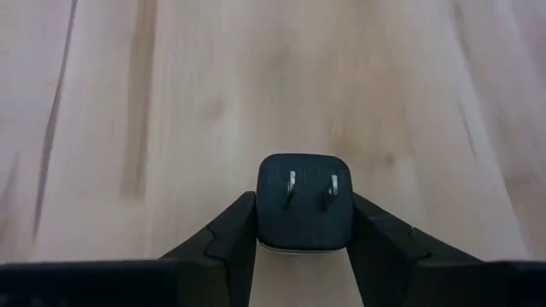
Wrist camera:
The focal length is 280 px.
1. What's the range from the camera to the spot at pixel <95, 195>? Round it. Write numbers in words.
Twelve centimetres
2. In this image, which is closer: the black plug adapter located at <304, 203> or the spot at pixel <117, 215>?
The black plug adapter located at <304, 203>
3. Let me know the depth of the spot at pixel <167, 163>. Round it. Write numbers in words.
Thirteen centimetres
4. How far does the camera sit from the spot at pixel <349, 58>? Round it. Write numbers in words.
Sixteen centimetres
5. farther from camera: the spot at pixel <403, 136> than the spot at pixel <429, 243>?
Yes
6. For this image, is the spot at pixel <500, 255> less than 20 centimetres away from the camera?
Yes
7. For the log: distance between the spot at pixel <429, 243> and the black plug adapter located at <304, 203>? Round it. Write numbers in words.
Four centimetres
